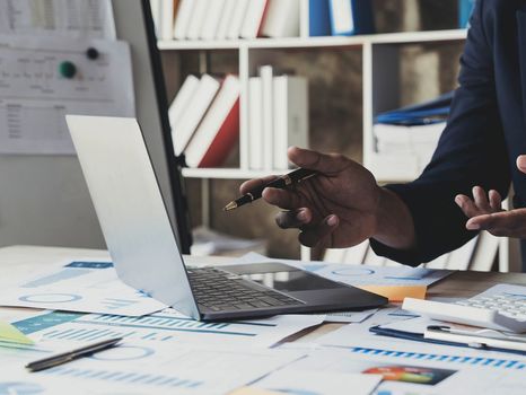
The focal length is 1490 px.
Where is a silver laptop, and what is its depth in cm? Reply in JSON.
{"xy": [161, 251], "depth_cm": 145.6}
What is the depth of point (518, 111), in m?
2.033
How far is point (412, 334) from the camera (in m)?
1.388
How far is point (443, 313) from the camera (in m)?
1.408
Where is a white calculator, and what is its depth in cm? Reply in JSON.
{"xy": [499, 312], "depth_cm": 139.0}
